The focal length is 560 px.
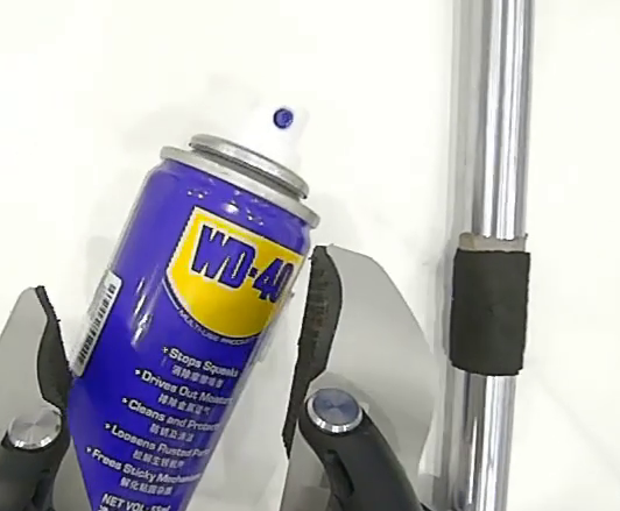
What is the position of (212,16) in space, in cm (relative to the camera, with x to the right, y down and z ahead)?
(-2.9, -6.8, 15.8)

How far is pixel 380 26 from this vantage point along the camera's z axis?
0.530ft

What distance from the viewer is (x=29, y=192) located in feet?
0.513

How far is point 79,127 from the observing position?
156 millimetres

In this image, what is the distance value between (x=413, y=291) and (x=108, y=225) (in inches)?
3.57

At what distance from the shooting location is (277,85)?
0.160 meters

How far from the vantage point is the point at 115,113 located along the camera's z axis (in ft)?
0.515

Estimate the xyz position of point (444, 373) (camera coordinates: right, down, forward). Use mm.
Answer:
(37, 34, 166)

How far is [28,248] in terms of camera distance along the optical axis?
0.515 feet

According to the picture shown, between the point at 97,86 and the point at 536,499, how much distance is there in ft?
0.586

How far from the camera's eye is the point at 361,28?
0.161m

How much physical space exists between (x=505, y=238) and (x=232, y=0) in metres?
0.100

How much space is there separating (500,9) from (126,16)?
0.336 ft

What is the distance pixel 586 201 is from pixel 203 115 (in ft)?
0.371

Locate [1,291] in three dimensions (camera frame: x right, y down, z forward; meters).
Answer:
(-0.094, 0.011, 0.157)

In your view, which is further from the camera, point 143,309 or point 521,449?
point 521,449

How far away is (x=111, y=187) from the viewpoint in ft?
0.518

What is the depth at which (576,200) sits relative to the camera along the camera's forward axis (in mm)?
169
